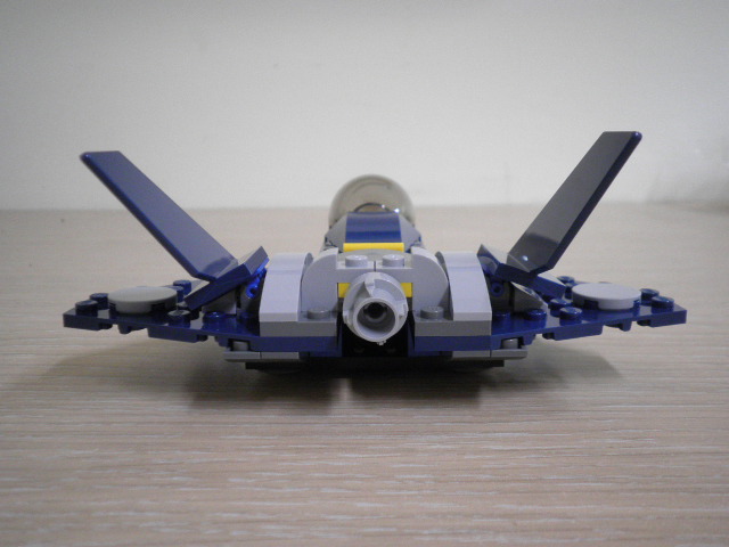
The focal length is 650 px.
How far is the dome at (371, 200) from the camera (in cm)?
24.5
